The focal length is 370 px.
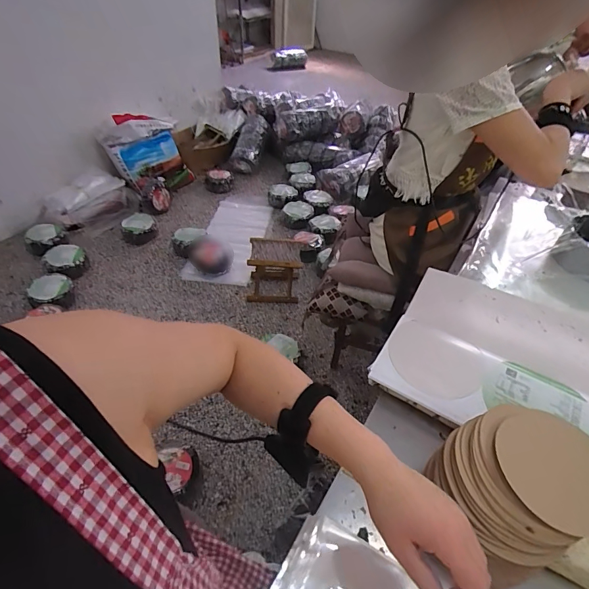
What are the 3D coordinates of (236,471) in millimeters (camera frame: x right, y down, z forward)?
(-188, 571, 1202)

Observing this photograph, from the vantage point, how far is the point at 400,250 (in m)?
1.034

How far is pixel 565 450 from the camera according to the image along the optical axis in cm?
45.7

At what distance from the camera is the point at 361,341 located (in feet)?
4.667

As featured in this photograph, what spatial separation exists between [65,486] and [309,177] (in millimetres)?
2420

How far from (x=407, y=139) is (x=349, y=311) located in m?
0.492

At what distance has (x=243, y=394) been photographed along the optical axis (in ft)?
1.354

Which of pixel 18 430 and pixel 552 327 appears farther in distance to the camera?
pixel 552 327

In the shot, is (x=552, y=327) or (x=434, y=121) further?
(x=434, y=121)

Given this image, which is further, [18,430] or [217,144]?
[217,144]

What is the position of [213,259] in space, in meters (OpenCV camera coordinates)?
(-0.414, -0.179, 1.896)

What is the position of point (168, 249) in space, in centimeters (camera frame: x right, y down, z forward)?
(-68.3, -24.4, 201.6)

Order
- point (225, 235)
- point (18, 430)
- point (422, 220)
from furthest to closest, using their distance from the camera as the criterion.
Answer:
point (225, 235), point (422, 220), point (18, 430)

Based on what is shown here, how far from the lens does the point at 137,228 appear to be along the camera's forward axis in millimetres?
1978

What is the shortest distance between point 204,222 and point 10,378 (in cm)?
211.0

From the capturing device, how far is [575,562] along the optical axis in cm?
45.1

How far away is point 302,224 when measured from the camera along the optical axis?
2.132 meters

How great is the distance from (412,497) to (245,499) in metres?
0.981

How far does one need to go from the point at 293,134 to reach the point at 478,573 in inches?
100.24

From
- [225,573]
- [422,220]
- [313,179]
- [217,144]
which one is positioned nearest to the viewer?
[225,573]

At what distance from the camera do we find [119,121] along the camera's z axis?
6.719ft

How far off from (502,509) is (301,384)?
271mm

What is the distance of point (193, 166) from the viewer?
2.603 meters
